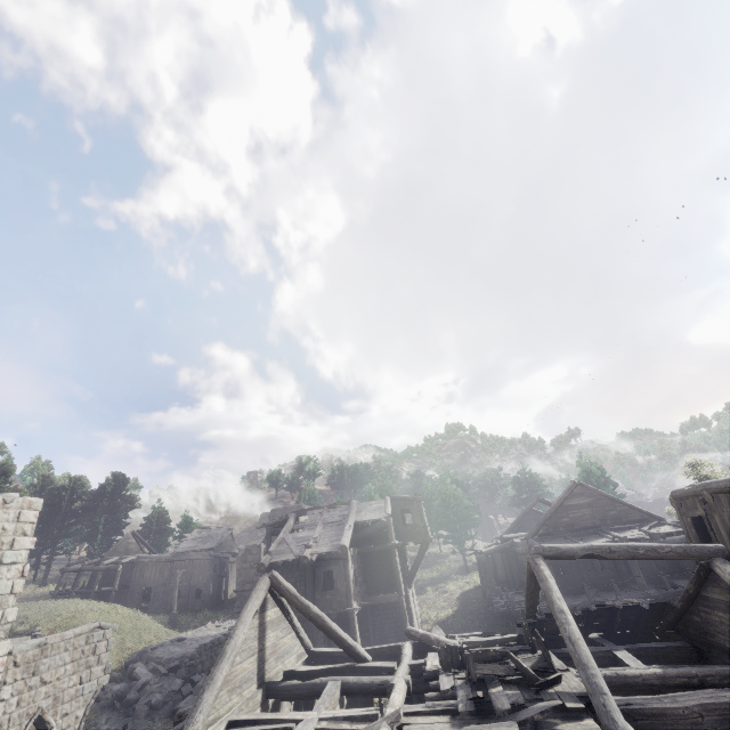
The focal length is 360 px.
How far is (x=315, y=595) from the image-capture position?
2027cm

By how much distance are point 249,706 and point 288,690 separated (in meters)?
1.35

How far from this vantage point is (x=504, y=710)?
8289mm

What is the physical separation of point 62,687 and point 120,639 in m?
14.5

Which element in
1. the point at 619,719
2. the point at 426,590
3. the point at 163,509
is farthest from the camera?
the point at 163,509

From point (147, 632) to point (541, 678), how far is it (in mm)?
30150

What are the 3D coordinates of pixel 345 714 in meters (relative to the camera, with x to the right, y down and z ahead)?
(-0.51, 8.87, 9.26)

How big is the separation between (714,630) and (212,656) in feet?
86.5

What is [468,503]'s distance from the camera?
41281 mm

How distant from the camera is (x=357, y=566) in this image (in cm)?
2270

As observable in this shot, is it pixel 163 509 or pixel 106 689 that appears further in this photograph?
pixel 163 509

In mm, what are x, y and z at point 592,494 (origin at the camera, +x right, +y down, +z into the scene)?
(15138, 8612, 24281)

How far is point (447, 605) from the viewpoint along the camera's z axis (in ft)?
100

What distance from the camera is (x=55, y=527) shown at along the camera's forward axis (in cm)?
5456

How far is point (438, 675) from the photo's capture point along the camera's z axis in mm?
10734

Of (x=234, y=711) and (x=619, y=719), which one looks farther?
(x=234, y=711)

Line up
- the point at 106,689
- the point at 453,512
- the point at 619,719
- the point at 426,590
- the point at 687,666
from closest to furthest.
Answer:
the point at 619,719 < the point at 687,666 < the point at 106,689 < the point at 426,590 < the point at 453,512

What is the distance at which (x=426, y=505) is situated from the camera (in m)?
56.4

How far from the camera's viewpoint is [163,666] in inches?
846

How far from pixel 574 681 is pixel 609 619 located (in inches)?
206

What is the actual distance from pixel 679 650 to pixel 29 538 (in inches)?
848

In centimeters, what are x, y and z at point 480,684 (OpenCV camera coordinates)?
(310, 858, 979)

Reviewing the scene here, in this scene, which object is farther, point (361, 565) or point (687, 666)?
point (361, 565)
